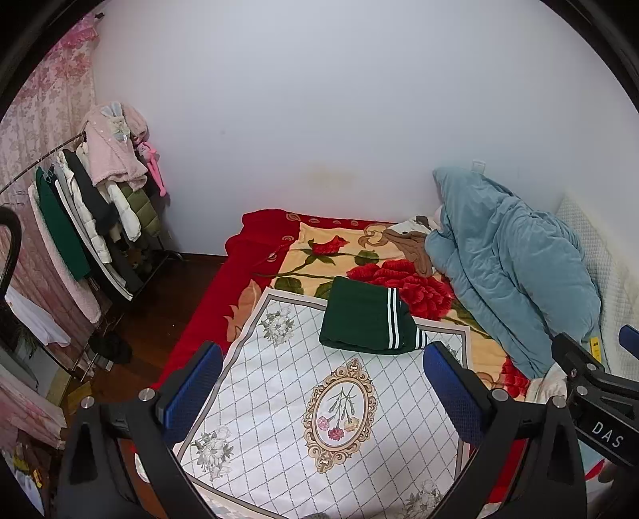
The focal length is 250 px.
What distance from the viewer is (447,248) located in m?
0.917

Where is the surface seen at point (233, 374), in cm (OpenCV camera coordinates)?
(-27.1, 32.7, 66.4)

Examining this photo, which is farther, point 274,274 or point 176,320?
point 176,320

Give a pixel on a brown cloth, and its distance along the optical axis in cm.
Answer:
(415, 248), 103.5 cm

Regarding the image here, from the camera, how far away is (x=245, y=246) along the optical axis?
110.2 cm

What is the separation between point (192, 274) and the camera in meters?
1.580

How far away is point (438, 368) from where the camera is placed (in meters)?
0.095

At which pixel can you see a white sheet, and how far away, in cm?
(280, 399), 61.1 cm

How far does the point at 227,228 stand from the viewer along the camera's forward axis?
146.9 cm

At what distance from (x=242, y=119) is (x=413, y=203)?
96.3 cm

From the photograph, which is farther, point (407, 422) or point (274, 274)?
point (274, 274)

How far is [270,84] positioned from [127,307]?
167.2 cm

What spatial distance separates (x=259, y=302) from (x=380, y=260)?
1.746 ft

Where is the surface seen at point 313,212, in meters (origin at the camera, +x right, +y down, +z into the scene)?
(-0.046, -0.299, 1.303)

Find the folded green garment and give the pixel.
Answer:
[364, 319]

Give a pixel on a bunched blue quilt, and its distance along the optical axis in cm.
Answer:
(511, 272), 66.7 cm

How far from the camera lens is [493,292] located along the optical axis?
2.309 ft

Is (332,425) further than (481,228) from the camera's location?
No

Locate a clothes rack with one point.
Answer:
[80,224]

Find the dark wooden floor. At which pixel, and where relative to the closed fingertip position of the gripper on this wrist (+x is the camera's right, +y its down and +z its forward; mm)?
(160, 315), offset (-1050, 275, 1180)

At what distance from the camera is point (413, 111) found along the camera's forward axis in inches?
33.51

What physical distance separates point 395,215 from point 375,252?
0.950ft

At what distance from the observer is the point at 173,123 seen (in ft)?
3.303
